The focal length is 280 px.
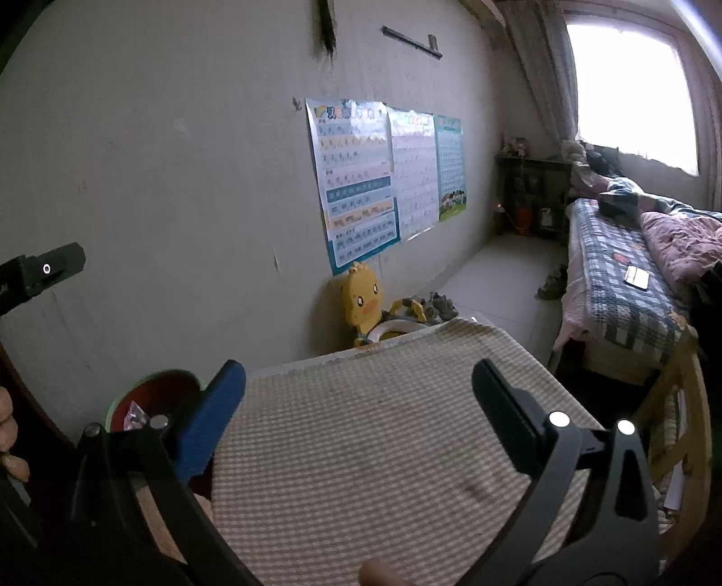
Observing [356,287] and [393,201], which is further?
[393,201]

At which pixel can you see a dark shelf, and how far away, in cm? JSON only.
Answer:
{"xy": [533, 194], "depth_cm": 207.0}

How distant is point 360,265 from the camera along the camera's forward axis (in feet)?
3.06

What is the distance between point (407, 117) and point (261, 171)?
733 mm

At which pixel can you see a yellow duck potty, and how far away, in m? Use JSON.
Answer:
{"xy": [366, 307], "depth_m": 0.961}

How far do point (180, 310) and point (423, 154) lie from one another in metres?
1.16

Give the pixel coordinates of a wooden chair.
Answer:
[694, 421]

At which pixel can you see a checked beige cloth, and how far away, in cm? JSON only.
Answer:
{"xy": [384, 428], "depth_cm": 34.3}

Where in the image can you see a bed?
[623,280]

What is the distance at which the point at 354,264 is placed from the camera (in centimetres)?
92.0

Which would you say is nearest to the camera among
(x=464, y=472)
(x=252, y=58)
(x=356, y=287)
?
(x=464, y=472)

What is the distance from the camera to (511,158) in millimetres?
2070

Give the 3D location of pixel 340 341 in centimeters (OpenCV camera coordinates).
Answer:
(-7.1, 21.2, 102.9)

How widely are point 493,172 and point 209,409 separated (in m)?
2.46

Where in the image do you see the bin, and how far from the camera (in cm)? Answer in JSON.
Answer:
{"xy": [154, 397], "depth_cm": 42.4}

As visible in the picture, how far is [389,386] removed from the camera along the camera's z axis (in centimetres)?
41.4

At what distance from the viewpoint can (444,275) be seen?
62.21 inches

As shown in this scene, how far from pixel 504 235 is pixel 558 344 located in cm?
199.0

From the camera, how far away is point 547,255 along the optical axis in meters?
1.77

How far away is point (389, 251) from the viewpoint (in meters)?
1.13

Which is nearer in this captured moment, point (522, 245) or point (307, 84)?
point (307, 84)

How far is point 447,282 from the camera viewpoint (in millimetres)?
1593

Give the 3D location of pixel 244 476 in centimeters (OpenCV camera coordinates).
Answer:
(-15.3, 25.4, 28.0)
